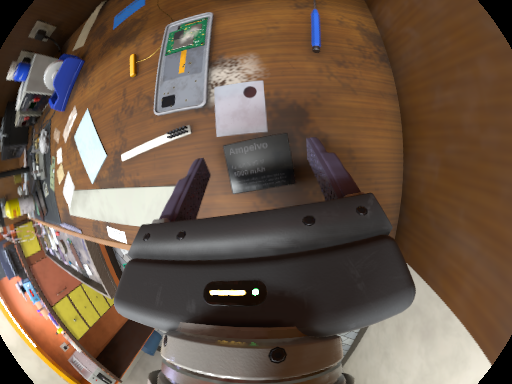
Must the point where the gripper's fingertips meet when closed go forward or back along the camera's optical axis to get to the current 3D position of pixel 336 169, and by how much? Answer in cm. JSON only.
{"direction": "back", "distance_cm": 5.2}

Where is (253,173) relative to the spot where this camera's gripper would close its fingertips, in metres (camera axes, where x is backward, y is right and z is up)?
(-0.036, -0.002, -0.011)

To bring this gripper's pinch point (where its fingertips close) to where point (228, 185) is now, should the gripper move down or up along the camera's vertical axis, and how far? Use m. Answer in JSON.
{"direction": "down", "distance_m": 0.023}

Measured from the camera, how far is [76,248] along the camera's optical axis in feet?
1.30

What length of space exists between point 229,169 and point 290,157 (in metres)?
0.07

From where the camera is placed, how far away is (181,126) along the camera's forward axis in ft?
0.62

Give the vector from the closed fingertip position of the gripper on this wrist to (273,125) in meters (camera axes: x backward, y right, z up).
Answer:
(-0.028, 0.019, 0.040)

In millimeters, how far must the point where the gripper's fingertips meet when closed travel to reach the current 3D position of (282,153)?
41

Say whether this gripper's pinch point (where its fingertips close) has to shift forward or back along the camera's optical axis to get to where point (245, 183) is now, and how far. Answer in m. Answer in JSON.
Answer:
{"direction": "forward", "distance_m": 0.039}

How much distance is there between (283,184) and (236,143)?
66mm

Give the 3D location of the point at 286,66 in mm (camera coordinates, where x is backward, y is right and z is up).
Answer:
(-161, 34, 140)

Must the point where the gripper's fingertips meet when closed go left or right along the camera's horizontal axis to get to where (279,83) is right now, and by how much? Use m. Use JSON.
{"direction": "right", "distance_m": 0.026}

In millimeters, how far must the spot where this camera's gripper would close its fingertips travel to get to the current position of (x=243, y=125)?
52

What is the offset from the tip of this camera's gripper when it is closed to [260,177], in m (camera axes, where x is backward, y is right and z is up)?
(-0.036, 0.005, -0.015)

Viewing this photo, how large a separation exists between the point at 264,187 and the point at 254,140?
0.166 feet

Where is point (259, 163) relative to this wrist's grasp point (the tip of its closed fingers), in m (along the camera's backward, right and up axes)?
(-0.033, 0.004, -0.001)

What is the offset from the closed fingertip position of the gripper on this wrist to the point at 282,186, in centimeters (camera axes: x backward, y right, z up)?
(-4.0, 2.9, -2.4)

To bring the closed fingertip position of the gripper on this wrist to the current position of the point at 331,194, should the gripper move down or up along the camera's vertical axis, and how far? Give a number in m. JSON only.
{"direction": "down", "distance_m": 0.032}

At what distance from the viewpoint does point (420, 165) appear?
0.13 m

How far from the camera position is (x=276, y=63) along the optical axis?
16.1 centimetres
